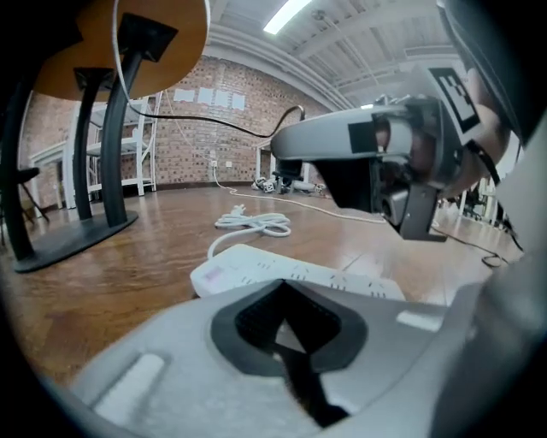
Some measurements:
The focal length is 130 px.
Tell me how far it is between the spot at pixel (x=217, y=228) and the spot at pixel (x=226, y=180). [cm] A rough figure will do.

Measured point to point, the spot at pixel (x=217, y=228) and the spot at pixel (x=226, y=180) are 169 cm apart.

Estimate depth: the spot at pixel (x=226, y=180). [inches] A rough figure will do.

From where the picture was taken, the spot at pixel (x=226, y=180) is about 70 in away.

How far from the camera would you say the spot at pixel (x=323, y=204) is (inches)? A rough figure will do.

The camera is separated from the spot at pixel (x=323, y=204) by 27 in.

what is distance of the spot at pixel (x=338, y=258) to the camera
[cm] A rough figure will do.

The distance between the lens and the spot at pixel (x=338, y=258) is 20 cm.

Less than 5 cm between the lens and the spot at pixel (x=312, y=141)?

no

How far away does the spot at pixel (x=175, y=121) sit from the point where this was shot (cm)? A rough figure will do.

In this image, the depth of the spot at pixel (x=175, y=121) is roughly 114 cm.

